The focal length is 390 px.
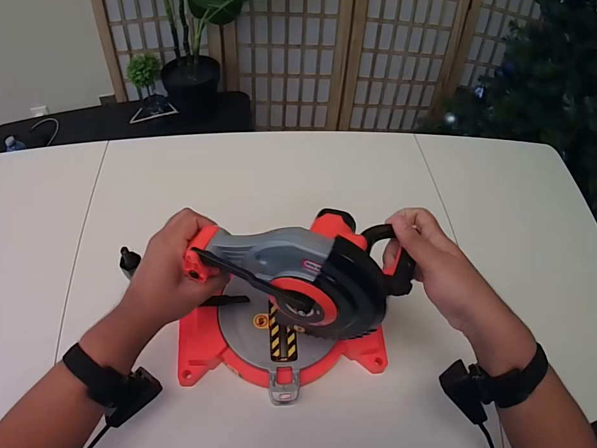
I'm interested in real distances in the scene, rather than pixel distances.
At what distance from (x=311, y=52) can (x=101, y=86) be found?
806 millimetres

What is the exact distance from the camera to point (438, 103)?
1397 mm

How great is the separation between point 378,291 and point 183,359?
0.252 meters

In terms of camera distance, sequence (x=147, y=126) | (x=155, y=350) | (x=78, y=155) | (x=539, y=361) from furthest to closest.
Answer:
(x=147, y=126)
(x=78, y=155)
(x=155, y=350)
(x=539, y=361)

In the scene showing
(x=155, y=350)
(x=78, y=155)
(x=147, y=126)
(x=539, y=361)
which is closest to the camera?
(x=539, y=361)

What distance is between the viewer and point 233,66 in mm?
1220

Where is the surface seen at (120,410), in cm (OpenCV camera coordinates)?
(-17.6, 19.2, 34.0)

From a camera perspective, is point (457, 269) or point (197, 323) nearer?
point (457, 269)

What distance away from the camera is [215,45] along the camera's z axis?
115.8cm

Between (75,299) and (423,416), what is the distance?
494 mm

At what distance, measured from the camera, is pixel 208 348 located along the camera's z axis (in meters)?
0.433

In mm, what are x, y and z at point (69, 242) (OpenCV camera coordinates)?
(-352, 28, 535)

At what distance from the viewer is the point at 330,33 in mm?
1162

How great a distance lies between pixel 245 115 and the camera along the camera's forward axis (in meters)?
1.293

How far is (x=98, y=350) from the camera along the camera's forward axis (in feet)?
1.007

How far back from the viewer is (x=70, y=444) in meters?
0.271

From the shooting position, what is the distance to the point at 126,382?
331 millimetres

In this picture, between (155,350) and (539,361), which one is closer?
(539,361)

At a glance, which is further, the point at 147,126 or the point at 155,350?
the point at 147,126

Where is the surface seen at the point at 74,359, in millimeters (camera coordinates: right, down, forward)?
(-205, 127, 307)

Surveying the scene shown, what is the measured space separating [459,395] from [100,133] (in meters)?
1.175

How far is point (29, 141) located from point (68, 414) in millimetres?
1159

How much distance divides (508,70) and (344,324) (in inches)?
39.41
